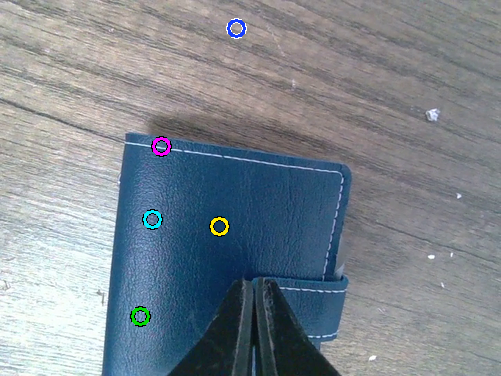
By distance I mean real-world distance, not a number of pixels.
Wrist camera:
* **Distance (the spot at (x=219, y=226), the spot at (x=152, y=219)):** 2.1 cm
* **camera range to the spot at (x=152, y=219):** 9.5 cm
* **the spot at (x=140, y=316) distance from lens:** 9.8 cm
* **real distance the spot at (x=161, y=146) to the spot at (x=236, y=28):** 5.3 cm
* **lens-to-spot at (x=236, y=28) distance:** 10.9 cm
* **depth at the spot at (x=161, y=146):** 9.2 cm
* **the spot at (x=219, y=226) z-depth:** 9.8 cm
